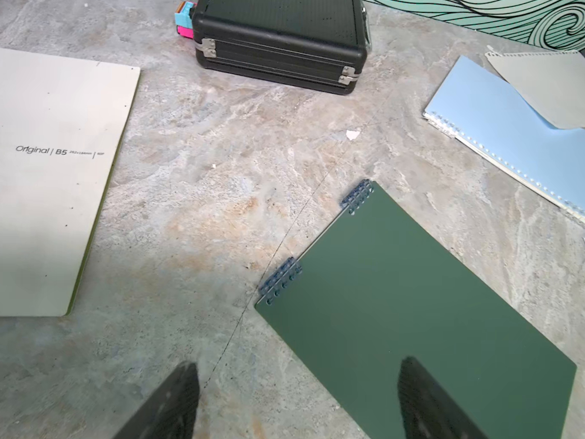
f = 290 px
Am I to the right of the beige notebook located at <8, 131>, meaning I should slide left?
Yep.
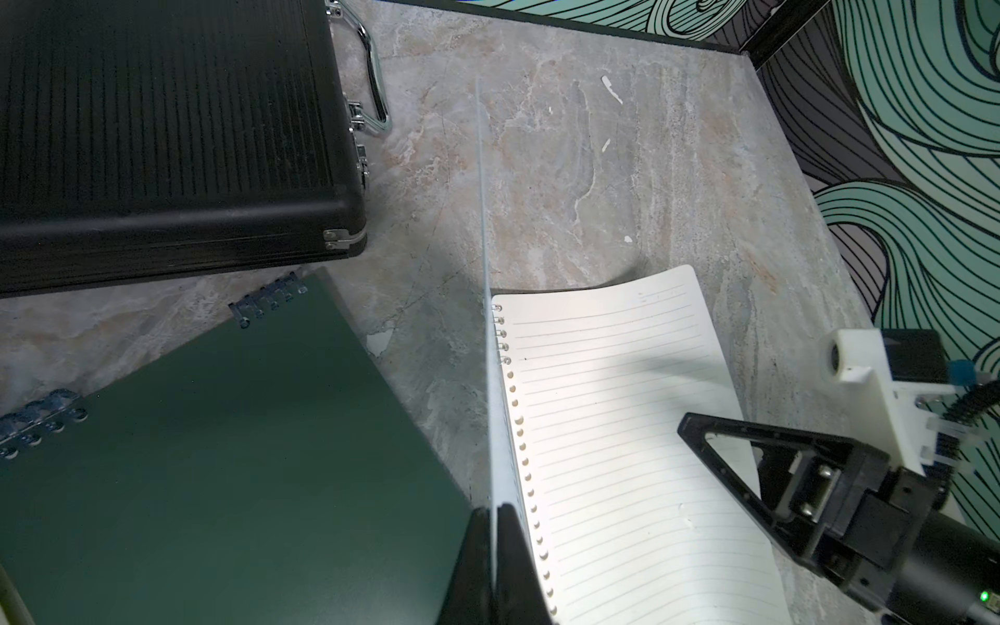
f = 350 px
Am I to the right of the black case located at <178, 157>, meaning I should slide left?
Yep.
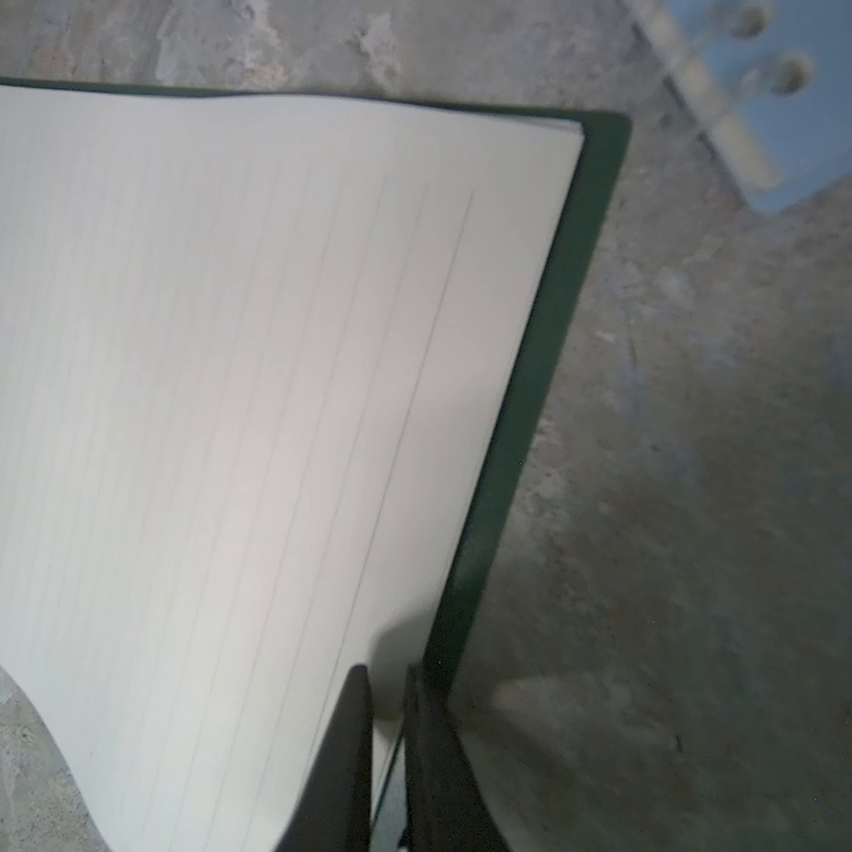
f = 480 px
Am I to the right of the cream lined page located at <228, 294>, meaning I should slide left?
Yep.
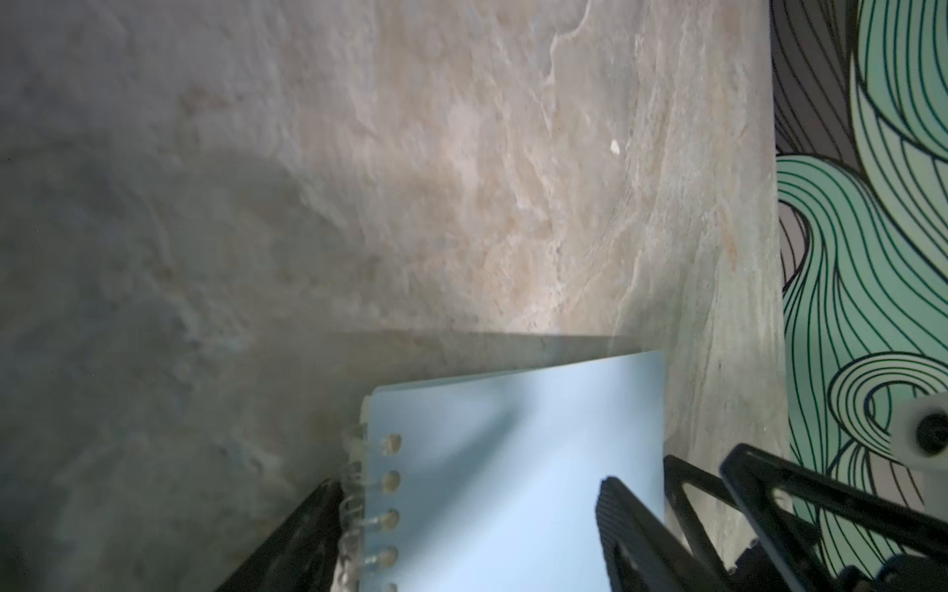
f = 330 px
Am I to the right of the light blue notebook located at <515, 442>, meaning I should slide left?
Nope.
